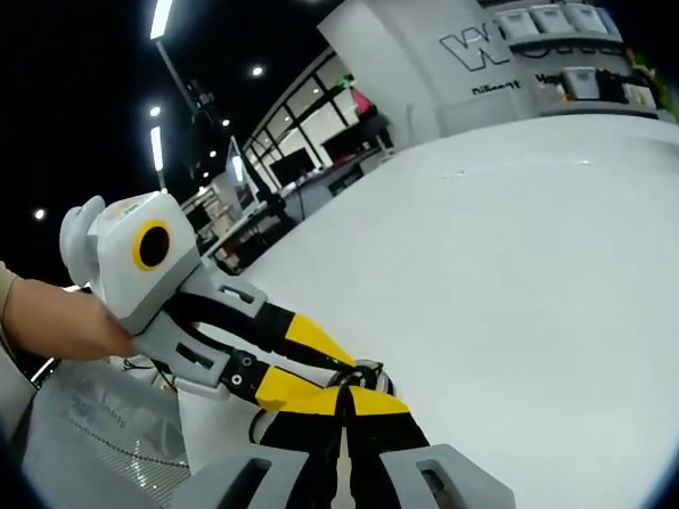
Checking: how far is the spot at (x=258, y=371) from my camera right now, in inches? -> 4.4in
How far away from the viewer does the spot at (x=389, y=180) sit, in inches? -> 25.0in
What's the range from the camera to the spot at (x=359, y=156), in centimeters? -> 217.4cm
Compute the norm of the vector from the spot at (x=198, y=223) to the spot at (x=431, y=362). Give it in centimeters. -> 357.5cm
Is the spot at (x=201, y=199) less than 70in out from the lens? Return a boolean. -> False
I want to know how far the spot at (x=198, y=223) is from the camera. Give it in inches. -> 118.3in
